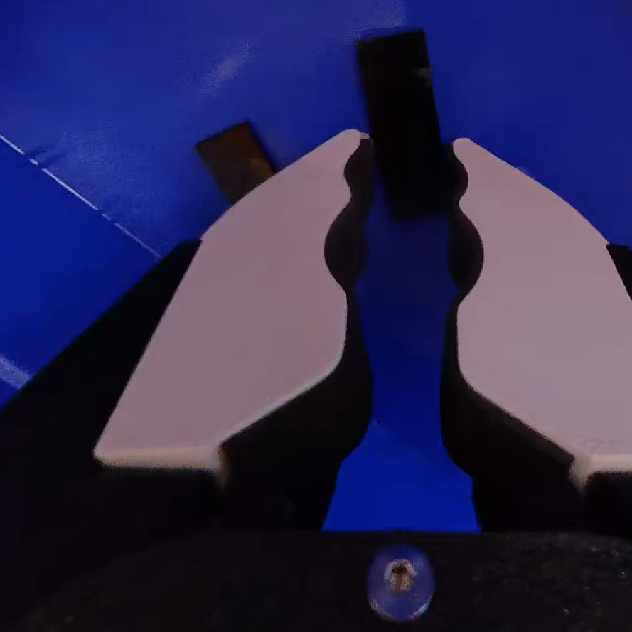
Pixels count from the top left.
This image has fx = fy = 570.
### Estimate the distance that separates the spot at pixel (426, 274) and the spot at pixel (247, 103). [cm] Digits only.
6.9

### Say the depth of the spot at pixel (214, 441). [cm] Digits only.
7.1

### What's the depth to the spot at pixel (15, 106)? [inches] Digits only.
6.1

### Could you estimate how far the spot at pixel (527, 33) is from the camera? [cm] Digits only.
11.6

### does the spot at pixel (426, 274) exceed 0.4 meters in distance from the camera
no

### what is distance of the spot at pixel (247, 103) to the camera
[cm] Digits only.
14.1

